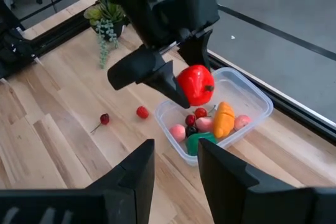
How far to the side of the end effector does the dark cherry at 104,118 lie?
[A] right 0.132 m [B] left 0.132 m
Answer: [B] left 0.132 m
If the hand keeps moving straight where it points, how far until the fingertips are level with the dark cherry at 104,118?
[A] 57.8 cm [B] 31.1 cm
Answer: [B] 31.1 cm
